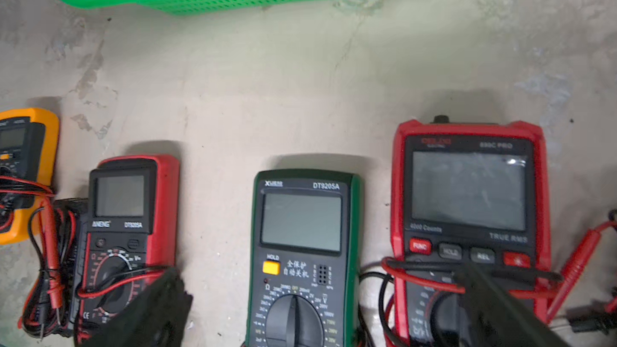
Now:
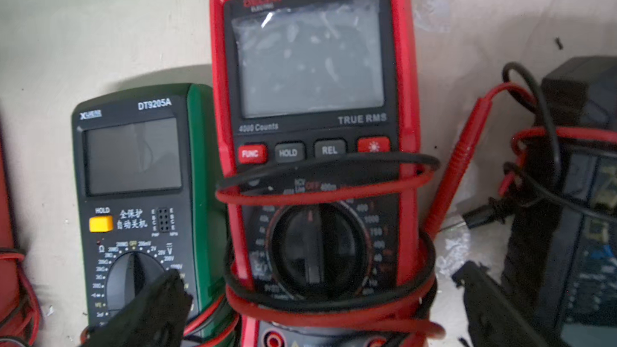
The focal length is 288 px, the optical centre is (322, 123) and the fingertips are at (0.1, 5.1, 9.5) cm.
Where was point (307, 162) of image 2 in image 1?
[465, 262]
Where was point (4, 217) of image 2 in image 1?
[173, 242]
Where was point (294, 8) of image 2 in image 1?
[460, 151]
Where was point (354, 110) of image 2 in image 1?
[502, 230]
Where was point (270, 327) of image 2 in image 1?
out of view
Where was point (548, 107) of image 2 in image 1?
out of view
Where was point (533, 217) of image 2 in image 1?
out of view
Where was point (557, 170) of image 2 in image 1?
out of view
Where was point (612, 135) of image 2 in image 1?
out of view
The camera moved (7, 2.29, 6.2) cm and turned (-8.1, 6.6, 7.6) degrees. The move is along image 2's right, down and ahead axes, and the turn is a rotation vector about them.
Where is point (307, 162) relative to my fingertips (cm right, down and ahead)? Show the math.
In image 1: (465, 262)
Lens distortion: small
Without the rotation = (465, 262) rotated by (8.1, -6.6, -7.6) degrees = (433, 194)
Shift in x = 433 − 307 = 126 px
Pixels from centre = 433 − 322 = 111 px
Depth = (focal length × move right − pixels from centre × move ahead) ÷ shift = (288 × 7 − 111 × 6.2) ÷ 126 = (2016 − 688.2) ÷ 126 = 1327.8 ÷ 126 = 10.5 cm
Right of the camera = (x − centre x) × depth ÷ focal length = (307 − 322) × 10.5 ÷ 288 = -0.5 cm
Down from the camera = (y − centre y) × depth ÷ focal length = (162 − 123) × 10.5 ÷ 288 = 1.4 cm
Offset = (right, down, depth) − fingertips = (-0.5, 1.4, 10.5) − (0.1, 5.1, 9.5) = (-0.6, -3.7, 1.0) cm
Is that point where the fingertips would close? no
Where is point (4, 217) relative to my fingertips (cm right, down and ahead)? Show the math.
In image 1: (173, 242)
Lens distortion: small
Without the rotation = (173, 242) rotated by (8.1, -6.6, -7.6) degrees = (153, 223)
Shift in x = 153 − 4 = 149 px
Pixels from centre = 153 − 322 = -169 px
Depth = (focal length × move right − pixels from centre × move ahead) ÷ shift = (288 × 7 − (-169) × 6.2) ÷ 149 = (2016 − (-1047.8)) ÷ 149 = 3063.8 ÷ 149 = 20.6 cm
Right of the camera ≈ -22.8 cm
Down from the camera ≈ 6.3 cm
Offset = (right, down, depth) − fingertips = (-22.8, 6.3, 20.6) − (0.1, 5.1, 9.5) = (-22.9, 1.2, 11.1) cm
Is that point where the fingertips would close? no
